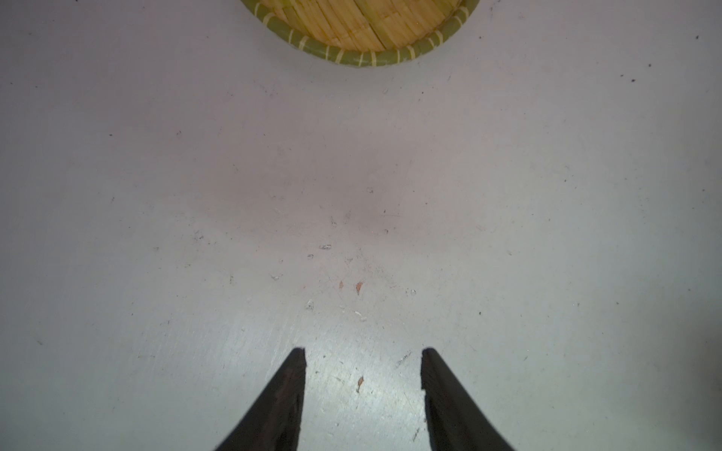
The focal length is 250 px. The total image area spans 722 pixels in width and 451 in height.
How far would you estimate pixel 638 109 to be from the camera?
0.664 ft

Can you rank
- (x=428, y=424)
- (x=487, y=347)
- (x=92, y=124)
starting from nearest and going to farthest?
(x=428, y=424)
(x=92, y=124)
(x=487, y=347)

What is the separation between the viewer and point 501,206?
188 millimetres

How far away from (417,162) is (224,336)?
169mm

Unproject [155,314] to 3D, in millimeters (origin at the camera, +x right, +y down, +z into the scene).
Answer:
(-129, 54, 158)

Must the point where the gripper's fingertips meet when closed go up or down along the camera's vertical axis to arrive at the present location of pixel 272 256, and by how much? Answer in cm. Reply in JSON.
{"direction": "up", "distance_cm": 2.9}

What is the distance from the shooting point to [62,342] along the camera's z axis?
0.496 feet

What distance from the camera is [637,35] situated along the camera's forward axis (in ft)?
0.66

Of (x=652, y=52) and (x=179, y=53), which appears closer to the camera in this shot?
(x=179, y=53)

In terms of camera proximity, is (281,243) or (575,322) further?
(575,322)

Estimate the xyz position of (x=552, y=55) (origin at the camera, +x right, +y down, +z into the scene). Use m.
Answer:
(0.144, -0.118, 0.191)

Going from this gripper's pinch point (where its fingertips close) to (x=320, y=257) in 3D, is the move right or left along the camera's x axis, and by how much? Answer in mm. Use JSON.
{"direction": "left", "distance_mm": 28}

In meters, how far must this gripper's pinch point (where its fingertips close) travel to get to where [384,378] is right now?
0.10

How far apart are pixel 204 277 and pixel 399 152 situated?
15.0 cm

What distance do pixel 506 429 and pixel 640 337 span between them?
13.3cm

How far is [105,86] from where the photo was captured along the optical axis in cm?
15.1

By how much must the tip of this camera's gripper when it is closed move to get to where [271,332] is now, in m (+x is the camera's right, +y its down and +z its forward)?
(-0.060, 0.018, 0.072)

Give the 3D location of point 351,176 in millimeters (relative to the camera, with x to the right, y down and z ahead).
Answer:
(-7, -29, 173)

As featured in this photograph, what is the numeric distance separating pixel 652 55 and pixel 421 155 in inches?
8.29

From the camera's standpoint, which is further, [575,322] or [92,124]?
[575,322]

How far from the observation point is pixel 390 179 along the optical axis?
17.6cm

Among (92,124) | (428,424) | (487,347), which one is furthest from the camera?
(487,347)

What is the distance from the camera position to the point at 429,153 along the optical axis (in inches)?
7.07

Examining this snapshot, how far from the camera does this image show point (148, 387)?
6.22 inches

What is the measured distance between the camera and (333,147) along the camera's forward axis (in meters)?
0.17

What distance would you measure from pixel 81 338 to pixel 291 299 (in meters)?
0.12

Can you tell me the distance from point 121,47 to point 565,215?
320 mm
